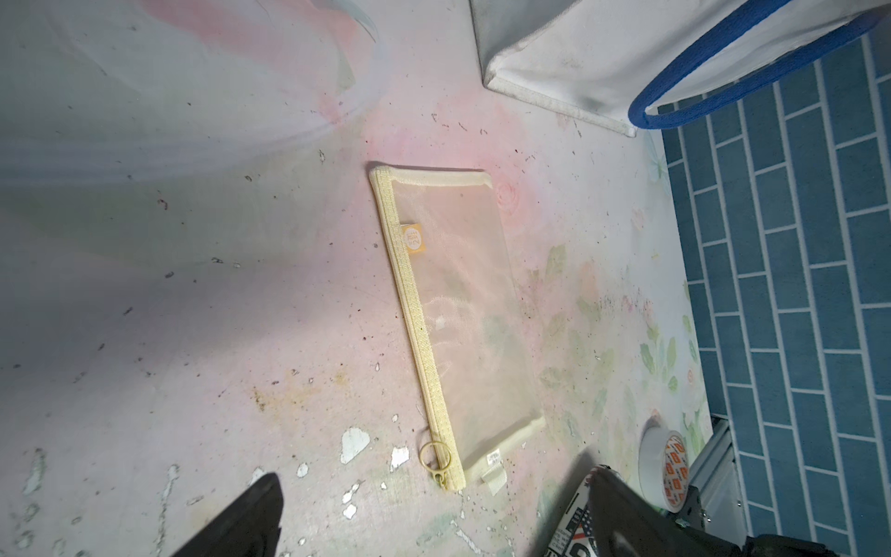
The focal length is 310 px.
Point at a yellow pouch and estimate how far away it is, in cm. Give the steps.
Pixel: (441, 221)
Opposite edges: (431, 171), (495, 491)
Size in pixels = √((495 - 431)² + (491 - 171)²) = 326 px
Real size ≈ 24.9 cm
Distance = focal length × real size / size in pixels = 310 × 24.9 / 326 = 23.7 cm
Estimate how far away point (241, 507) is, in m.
0.077
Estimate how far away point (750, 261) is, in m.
0.543
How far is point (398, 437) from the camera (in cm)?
21.8
